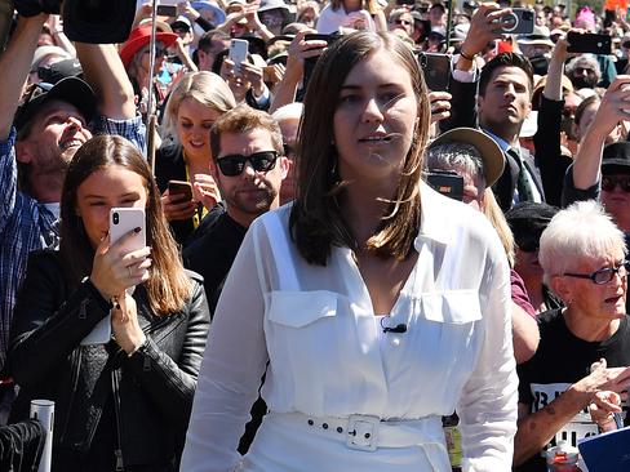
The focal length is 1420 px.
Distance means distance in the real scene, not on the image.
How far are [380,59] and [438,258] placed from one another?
0.47 meters

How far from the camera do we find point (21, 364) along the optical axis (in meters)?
4.23

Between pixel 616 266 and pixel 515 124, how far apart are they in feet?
8.67

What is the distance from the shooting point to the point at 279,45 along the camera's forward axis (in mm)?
11919

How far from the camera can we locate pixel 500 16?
725 cm

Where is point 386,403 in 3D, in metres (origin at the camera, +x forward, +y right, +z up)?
(3.06, 0.15, -0.36)

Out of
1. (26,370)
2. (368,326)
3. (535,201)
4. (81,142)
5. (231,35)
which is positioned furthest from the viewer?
(231,35)

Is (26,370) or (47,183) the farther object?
(47,183)

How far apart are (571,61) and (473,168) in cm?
853

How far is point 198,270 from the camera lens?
5.17 meters

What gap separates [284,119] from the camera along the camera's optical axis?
236 inches

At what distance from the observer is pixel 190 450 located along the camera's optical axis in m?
3.23

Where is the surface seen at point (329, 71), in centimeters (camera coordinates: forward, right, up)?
(322, 3, 37)

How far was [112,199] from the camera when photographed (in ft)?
14.9

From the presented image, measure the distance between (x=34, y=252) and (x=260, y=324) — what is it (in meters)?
1.56

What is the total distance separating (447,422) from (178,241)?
1.83 meters

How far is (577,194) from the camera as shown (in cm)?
654

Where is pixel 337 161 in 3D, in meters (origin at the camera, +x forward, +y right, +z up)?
(3.30, 0.05, 0.17)

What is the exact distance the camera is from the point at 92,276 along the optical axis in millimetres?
4208

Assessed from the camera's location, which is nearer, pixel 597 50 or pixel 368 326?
pixel 368 326

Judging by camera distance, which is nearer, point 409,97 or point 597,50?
point 409,97

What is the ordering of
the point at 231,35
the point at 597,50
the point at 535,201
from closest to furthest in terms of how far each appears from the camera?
the point at 535,201, the point at 597,50, the point at 231,35

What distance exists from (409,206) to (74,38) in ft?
5.40
